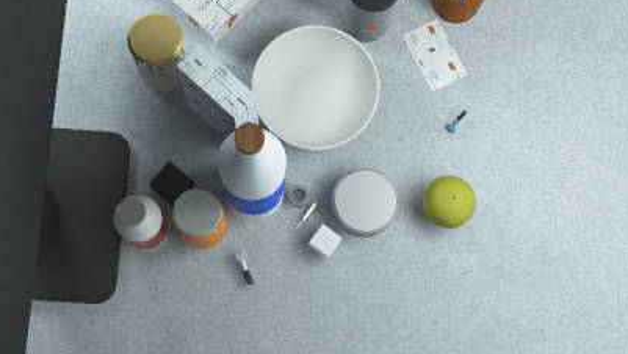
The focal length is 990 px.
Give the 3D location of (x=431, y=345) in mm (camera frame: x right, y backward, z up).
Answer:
(149, -1254, -213)

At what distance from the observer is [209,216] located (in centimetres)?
115.7

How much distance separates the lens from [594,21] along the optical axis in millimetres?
1347

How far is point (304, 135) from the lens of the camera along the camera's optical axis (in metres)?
1.29

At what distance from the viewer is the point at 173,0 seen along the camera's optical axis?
1289mm

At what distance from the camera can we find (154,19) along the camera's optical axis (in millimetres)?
1193

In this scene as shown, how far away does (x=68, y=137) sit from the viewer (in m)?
1.28

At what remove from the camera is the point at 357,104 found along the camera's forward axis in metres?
1.30

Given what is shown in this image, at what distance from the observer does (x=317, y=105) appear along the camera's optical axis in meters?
1.30

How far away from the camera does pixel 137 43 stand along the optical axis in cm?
118.7
